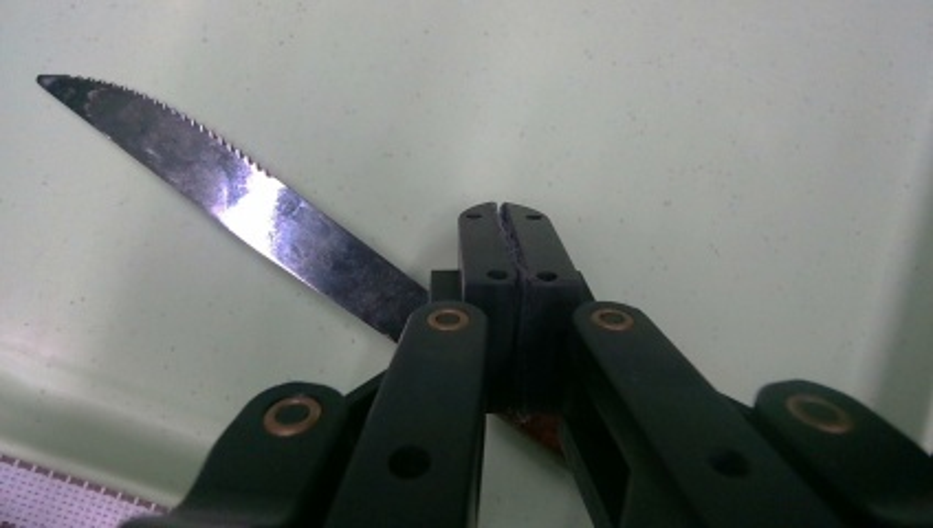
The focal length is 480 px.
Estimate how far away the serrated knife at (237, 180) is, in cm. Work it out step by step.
True size ≈ 1.5 cm
Edges: (212, 215), (251, 162)
Size in pixels = √((251 − 212)² + (215 − 162)²) = 66 px
Distance = focal length × true size ÷ size in pixels = 480 × 1.5 ÷ 66 = 10.9 cm
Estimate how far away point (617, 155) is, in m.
0.115
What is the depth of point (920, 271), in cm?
11.5
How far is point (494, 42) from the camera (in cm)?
11.4
